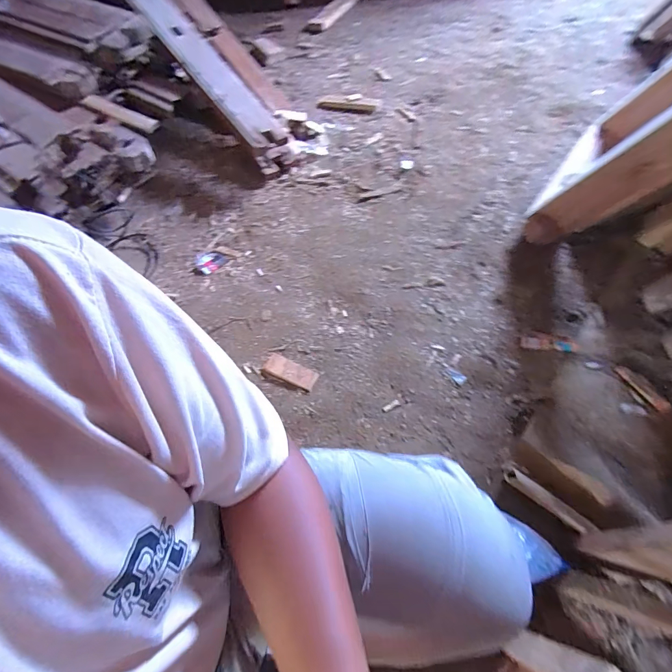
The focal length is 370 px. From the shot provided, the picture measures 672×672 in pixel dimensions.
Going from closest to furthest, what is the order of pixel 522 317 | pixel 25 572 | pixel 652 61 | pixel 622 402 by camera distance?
pixel 25 572, pixel 622 402, pixel 522 317, pixel 652 61

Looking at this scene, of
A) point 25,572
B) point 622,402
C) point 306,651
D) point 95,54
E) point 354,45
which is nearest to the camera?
point 25,572

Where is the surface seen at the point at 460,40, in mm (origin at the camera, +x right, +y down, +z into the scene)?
(502, -1218, 1678)

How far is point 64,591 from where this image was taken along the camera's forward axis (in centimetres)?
16.8

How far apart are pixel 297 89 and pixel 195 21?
1.694 feet

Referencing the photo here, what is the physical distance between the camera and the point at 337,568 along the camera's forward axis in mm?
305

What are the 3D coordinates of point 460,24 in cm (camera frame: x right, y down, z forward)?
(51.7, -132.6, 173.5)

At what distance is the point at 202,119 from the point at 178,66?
21.0cm

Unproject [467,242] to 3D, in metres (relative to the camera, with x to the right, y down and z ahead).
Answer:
(0.377, -0.269, 1.149)

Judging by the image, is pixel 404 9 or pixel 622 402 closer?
pixel 622 402

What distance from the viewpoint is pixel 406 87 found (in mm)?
1585

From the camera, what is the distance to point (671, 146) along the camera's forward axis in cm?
84.7

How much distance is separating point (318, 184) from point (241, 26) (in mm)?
1444

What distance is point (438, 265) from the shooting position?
1119mm

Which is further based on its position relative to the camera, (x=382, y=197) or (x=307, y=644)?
(x=382, y=197)

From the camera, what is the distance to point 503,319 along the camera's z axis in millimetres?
1001

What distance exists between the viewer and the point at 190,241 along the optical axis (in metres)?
1.197

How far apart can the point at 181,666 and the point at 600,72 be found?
2.030 metres

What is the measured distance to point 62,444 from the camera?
0.166 metres

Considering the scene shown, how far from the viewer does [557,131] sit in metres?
1.380

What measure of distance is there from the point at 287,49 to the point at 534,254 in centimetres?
160.6

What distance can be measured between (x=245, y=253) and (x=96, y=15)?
109.9 cm

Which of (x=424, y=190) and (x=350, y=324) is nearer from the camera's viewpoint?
(x=350, y=324)
